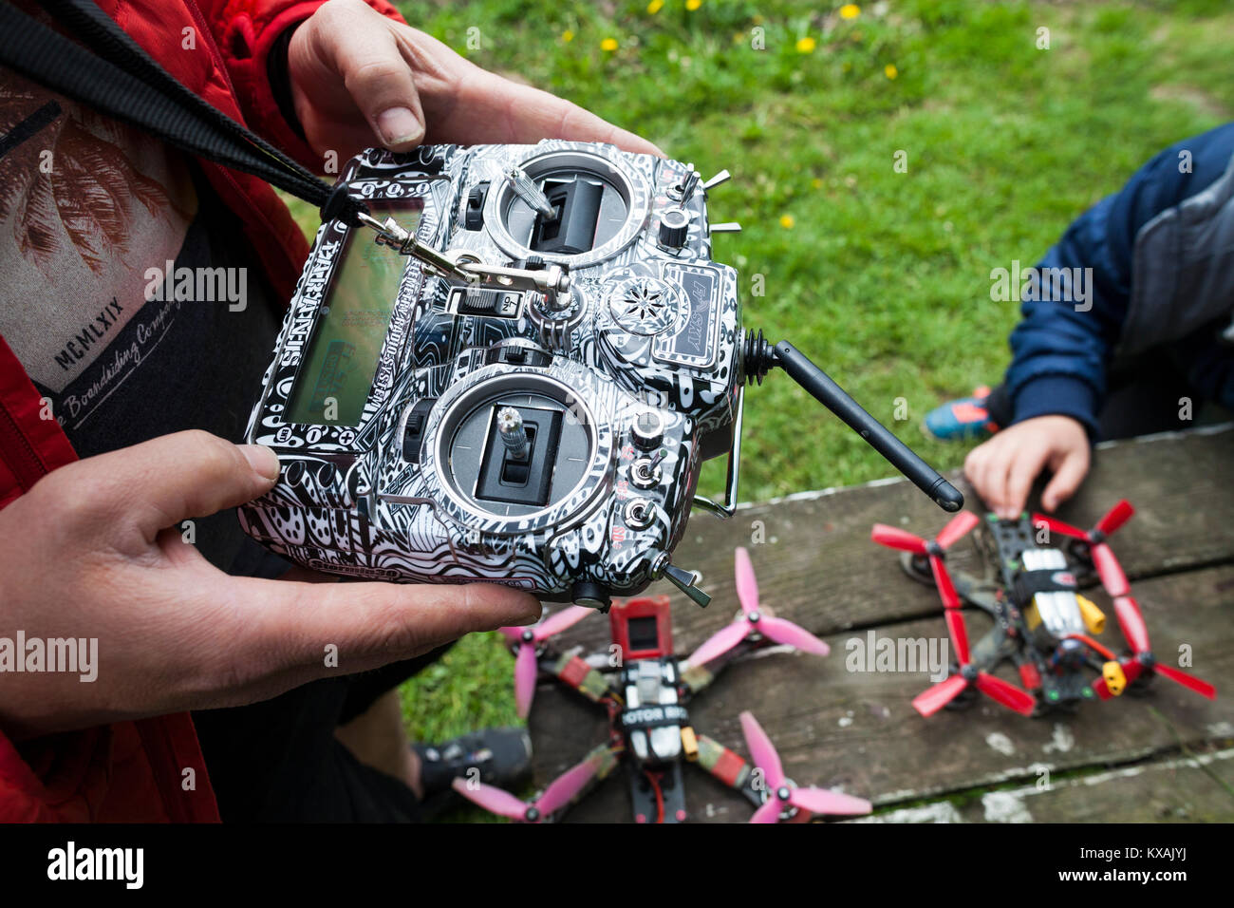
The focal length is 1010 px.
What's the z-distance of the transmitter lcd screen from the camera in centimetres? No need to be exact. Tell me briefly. Looking through the camera, the transmitter lcd screen is about 32 centimeters away.
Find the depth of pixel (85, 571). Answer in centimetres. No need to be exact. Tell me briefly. Pixel (85, 571) sits 26 centimeters from the camera.
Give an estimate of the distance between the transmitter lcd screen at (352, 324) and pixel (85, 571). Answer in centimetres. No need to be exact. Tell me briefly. Between the transmitter lcd screen at (352, 324) and pixel (85, 571), the distance is 11 centimeters.
